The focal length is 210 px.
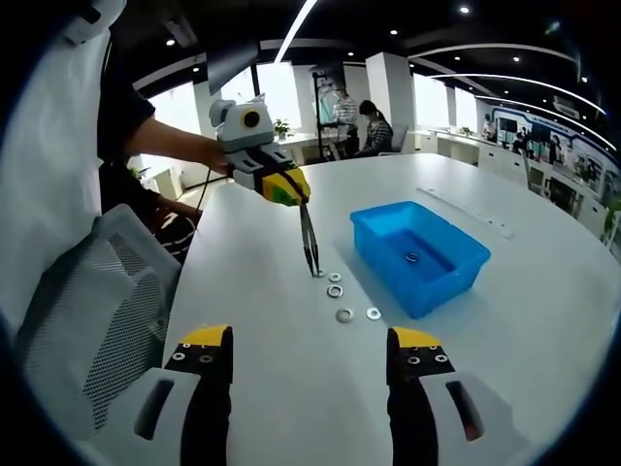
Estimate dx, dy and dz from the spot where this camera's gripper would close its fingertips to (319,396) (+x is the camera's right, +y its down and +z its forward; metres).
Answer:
(0.002, 0.067, 0.004)

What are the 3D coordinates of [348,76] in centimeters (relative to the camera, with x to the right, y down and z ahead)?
(83.1, -362.4, 351.4)

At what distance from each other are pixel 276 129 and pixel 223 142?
122.18 inches

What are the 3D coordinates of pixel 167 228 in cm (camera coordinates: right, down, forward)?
(-63.5, -3.9, 74.2)

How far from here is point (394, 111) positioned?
3.34 m

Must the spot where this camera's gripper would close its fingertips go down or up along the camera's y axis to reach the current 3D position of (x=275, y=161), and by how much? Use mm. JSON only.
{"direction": "up", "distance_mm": 156}

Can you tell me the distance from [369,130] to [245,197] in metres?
2.08

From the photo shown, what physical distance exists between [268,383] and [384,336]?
0.12m

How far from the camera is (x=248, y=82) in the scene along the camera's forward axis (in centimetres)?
320.1

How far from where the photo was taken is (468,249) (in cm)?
20.3

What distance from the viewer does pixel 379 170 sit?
26.68 inches

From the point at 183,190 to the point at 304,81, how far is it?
3.59 meters

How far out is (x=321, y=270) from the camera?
0.881 feet

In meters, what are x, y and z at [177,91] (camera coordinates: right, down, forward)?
(-2.894, -3.131, 2.839)

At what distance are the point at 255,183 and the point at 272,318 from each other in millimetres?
151

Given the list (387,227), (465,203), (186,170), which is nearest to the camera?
(387,227)

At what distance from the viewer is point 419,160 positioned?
80.9cm

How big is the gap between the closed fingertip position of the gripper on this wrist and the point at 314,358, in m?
0.06

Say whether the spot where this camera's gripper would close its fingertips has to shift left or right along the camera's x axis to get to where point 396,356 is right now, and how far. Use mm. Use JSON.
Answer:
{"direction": "right", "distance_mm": 34}

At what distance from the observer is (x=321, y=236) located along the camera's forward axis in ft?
1.12

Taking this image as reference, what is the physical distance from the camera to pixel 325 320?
0.652 feet

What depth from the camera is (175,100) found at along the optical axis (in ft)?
9.58

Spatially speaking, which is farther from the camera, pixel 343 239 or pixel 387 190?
pixel 387 190

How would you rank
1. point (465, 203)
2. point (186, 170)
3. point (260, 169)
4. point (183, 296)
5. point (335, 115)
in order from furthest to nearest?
point (186, 170)
point (335, 115)
point (465, 203)
point (183, 296)
point (260, 169)

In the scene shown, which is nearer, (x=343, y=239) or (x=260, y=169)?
(x=260, y=169)

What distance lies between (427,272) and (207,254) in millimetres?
349

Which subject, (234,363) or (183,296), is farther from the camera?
(183,296)
